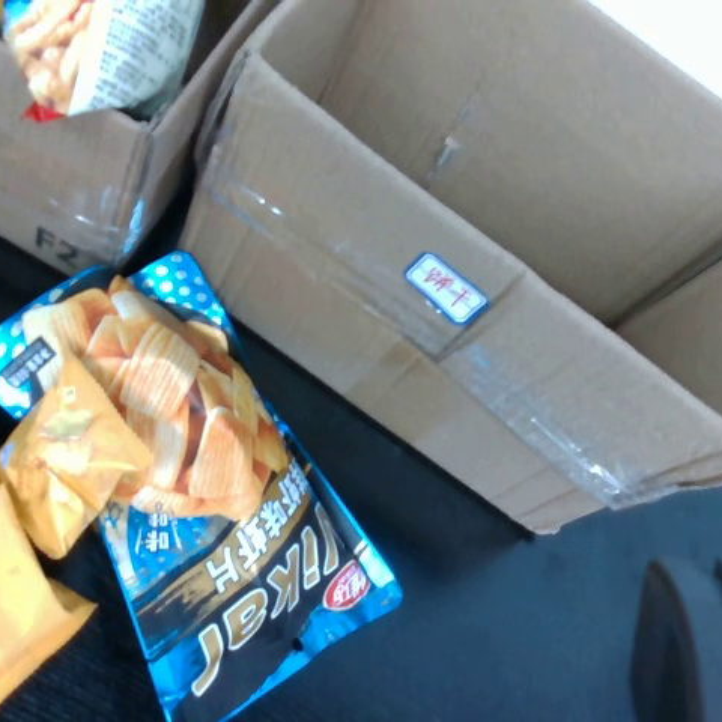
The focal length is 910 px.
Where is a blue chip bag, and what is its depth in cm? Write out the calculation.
Pixel: (247, 567)
Edge pixels: (54, 289), (295, 671)
Span in pixels = √((295 − 54)² + (671 − 289)²) = 452 px
Actual span ≈ 22.7 cm
Distance from the camera = focal length × actual span ÷ span in pixels = 910 × 22.7 ÷ 452 = 45.7 cm
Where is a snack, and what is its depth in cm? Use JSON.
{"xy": [86, 53], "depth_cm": 37.2}
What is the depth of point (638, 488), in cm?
45.7
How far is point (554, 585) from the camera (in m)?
0.567
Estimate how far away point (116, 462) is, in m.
0.425
